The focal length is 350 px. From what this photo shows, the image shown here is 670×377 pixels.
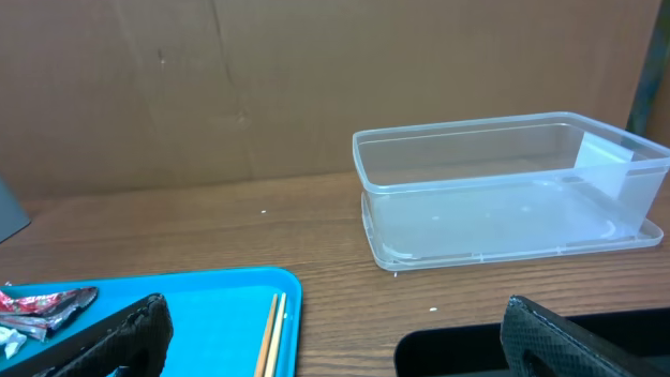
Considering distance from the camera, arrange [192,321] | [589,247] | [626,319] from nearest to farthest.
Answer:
[626,319]
[192,321]
[589,247]

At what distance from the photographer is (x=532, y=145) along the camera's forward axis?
0.496 m

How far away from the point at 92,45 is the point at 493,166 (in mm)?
634

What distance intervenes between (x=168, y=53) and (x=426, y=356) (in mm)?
540

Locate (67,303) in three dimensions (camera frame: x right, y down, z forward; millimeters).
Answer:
(-277, 119, 356)

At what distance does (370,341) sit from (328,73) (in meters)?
0.401

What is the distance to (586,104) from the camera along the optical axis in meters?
0.573

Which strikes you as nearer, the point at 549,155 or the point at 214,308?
the point at 214,308

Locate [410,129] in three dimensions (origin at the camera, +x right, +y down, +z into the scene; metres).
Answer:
(0.103, -0.082, 0.477)

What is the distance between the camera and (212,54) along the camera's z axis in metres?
0.532

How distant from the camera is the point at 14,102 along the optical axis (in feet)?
1.875

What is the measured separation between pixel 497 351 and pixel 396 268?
0.455ft

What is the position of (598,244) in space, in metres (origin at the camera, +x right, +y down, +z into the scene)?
(0.287, 0.061, 0.376)

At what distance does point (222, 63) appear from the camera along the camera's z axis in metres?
0.540

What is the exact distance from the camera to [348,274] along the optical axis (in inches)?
15.15

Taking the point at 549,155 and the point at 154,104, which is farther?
the point at 154,104

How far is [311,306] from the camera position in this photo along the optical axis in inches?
13.67

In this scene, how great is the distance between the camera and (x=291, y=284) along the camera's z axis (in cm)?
35.9

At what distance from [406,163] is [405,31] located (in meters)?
0.200

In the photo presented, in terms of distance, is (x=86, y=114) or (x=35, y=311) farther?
(x=86, y=114)

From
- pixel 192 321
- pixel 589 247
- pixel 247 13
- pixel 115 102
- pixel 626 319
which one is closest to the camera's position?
pixel 626 319

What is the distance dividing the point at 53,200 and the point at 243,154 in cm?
38.2

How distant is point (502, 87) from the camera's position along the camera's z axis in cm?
56.0
